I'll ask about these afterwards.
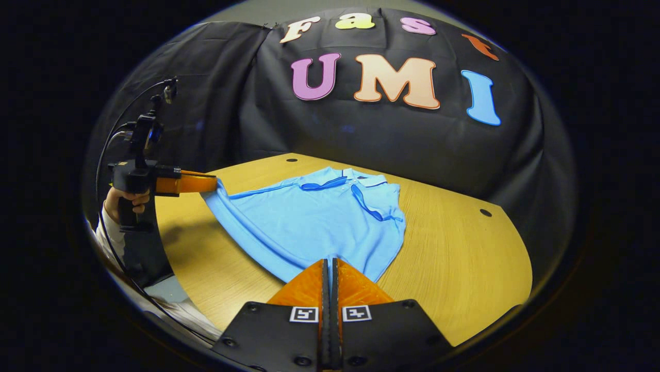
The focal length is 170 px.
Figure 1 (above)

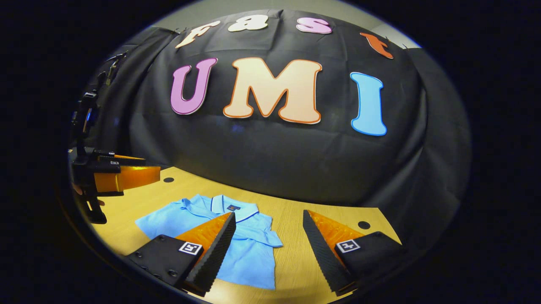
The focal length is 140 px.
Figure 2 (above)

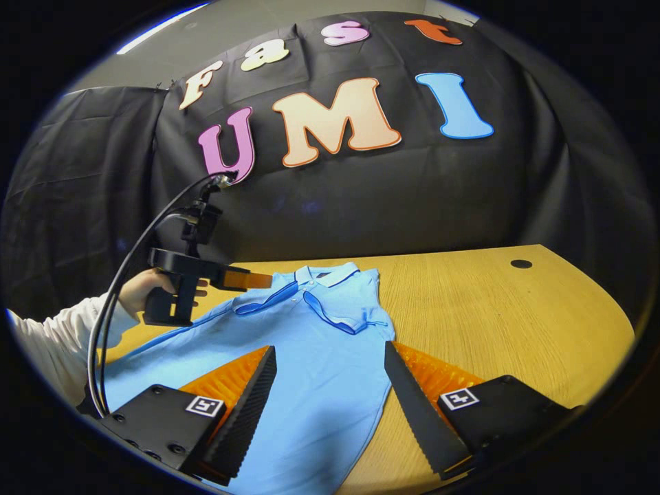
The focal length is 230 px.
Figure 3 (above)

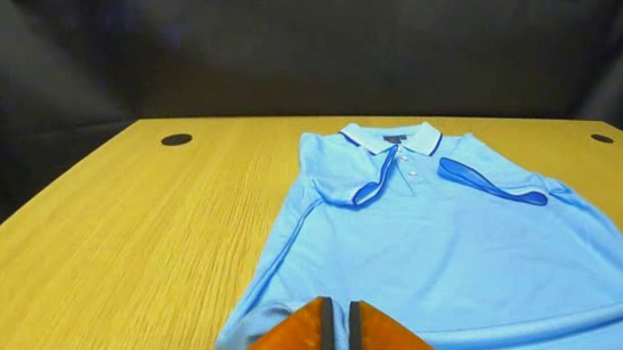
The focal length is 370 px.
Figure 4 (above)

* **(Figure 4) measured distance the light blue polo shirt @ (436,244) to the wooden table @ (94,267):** 0.309 m.
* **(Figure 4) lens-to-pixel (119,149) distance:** 0.543 m.
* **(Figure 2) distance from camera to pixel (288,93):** 0.433 m.
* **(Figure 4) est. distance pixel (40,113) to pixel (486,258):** 0.811 m.
